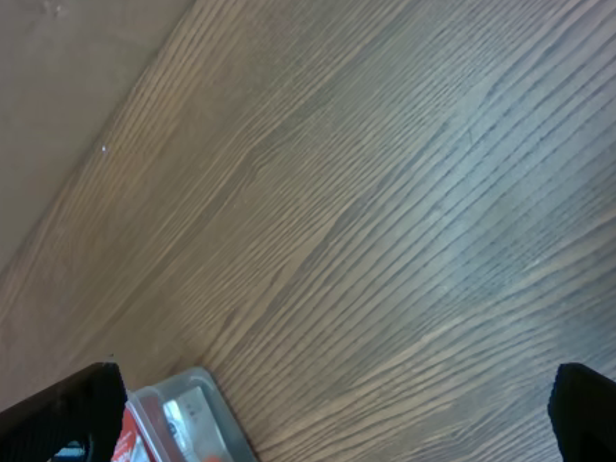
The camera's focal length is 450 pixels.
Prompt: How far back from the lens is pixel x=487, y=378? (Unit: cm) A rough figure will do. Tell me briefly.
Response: Measured from the camera, pixel x=487, y=378 is 33 cm away.

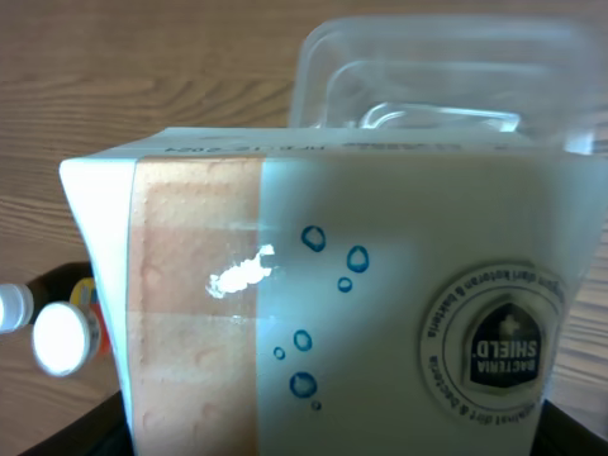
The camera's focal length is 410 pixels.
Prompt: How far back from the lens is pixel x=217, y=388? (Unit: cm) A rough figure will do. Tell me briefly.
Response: Measured from the camera, pixel x=217, y=388 is 6 cm away.

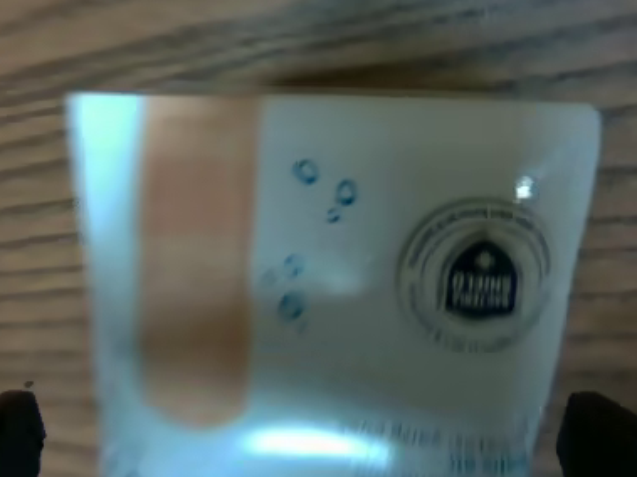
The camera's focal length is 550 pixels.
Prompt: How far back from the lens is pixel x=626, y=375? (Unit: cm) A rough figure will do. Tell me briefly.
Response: Measured from the camera, pixel x=626, y=375 is 12 cm away.

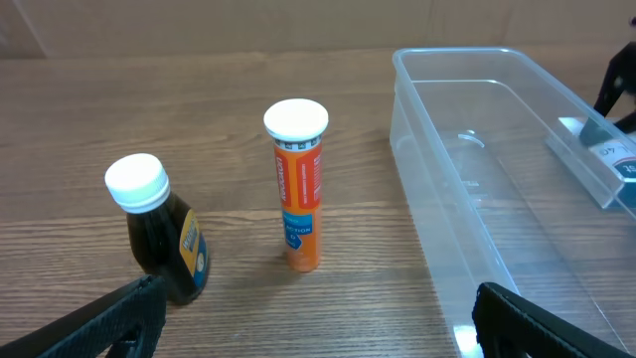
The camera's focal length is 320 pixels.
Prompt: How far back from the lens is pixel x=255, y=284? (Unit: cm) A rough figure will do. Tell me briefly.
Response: Measured from the camera, pixel x=255, y=284 is 25 cm away.

